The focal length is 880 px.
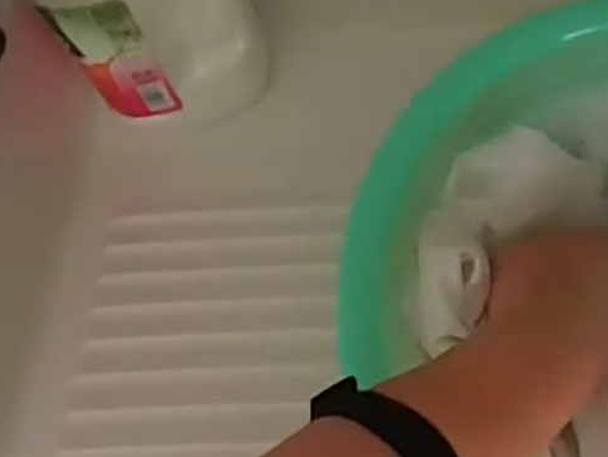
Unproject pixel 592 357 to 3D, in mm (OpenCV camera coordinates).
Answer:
(132, 59, 402)

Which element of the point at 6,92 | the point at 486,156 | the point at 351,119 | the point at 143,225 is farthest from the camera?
the point at 351,119

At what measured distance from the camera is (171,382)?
1.849 feet

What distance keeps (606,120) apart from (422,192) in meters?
0.126

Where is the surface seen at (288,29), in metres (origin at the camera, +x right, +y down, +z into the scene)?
(-0.011, -0.146, 0.636)

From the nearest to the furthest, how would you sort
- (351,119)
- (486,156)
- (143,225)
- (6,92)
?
(486,156) → (6,92) → (143,225) → (351,119)

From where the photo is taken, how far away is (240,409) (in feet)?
1.884

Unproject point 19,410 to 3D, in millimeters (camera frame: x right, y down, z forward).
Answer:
(-150, 95, 508)

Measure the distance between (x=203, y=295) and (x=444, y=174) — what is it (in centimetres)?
18.5

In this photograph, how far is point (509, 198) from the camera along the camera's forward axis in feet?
1.617

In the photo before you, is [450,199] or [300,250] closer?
[450,199]

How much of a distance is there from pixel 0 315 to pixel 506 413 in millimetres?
281

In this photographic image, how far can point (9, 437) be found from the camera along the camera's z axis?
0.500 meters

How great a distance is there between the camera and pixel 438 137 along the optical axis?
49.2 cm

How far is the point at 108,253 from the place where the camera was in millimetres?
570

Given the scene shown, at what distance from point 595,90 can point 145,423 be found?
329 millimetres

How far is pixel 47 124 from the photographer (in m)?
0.561

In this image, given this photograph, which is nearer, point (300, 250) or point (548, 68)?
point (548, 68)

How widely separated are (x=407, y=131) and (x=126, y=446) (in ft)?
0.790

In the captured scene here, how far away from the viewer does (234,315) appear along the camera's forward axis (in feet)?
1.961

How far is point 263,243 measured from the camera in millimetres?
626

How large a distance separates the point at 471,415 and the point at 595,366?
0.212 ft

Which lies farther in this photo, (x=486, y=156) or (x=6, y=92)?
(x=6, y=92)
